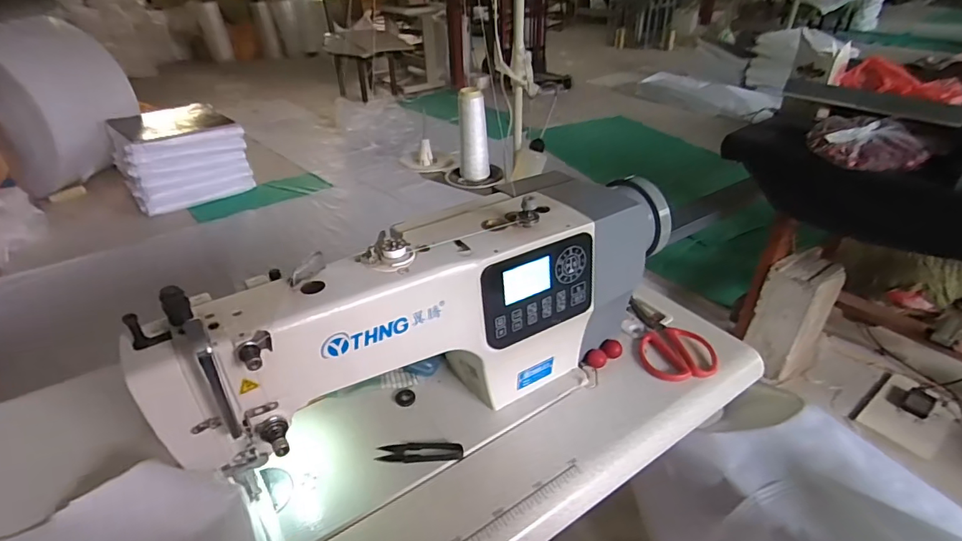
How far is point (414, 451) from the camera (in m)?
0.557
